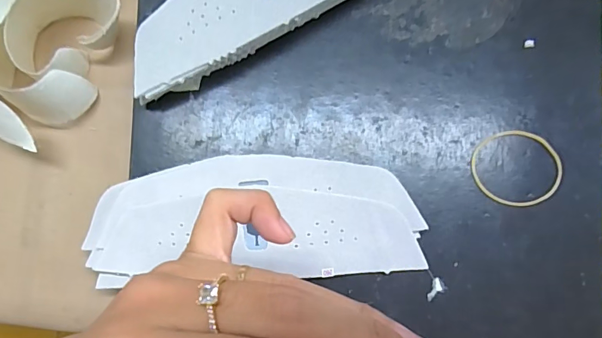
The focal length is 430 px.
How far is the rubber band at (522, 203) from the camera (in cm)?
26.2
